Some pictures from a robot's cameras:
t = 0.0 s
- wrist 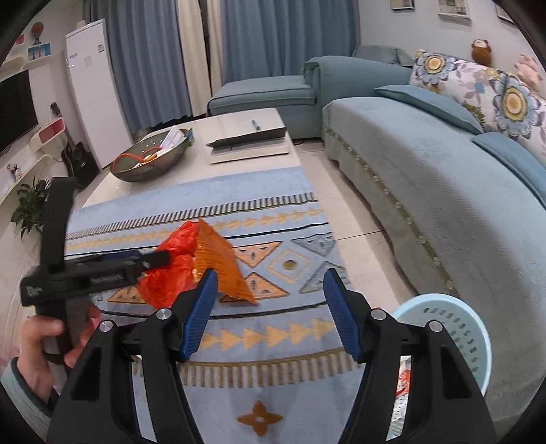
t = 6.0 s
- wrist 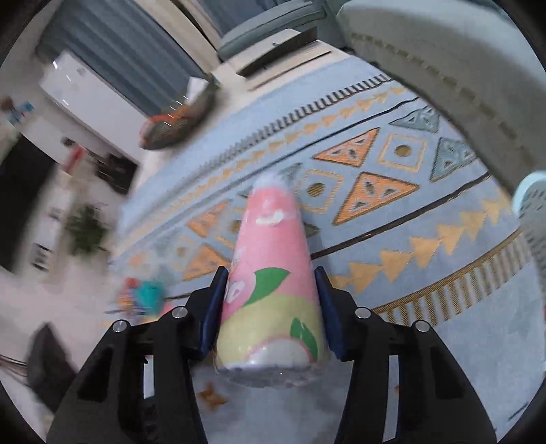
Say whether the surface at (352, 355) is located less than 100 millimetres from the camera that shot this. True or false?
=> true
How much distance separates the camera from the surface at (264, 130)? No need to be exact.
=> 297 millimetres
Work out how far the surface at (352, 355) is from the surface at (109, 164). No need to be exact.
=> 2440 millimetres
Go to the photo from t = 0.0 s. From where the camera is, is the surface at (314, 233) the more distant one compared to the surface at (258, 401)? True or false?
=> true
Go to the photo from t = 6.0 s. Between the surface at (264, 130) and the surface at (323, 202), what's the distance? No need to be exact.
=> 168 millimetres
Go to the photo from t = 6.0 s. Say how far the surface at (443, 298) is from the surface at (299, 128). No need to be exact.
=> 252 millimetres
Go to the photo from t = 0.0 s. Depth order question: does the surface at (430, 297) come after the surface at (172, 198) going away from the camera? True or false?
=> false
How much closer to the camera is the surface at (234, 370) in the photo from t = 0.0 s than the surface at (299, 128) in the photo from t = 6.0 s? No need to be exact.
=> 76 millimetres
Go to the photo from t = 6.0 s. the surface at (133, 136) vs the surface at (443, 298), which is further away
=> the surface at (133, 136)
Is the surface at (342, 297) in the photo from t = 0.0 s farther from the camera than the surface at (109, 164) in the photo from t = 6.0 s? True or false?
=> false
